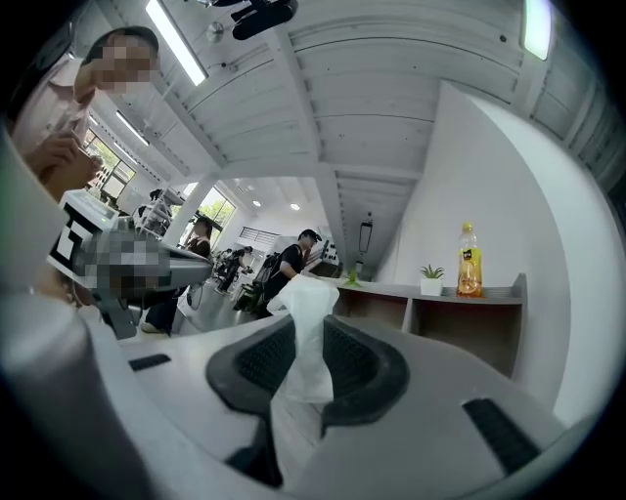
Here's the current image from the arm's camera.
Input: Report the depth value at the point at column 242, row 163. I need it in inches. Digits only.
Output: 88.8
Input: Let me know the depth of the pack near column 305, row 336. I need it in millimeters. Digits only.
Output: 97
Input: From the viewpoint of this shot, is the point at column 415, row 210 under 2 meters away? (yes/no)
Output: Yes.
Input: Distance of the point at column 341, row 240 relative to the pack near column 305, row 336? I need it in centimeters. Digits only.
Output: 348.8
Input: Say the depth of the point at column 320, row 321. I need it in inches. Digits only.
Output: 3.9
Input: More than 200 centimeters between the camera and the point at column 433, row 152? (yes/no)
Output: No.
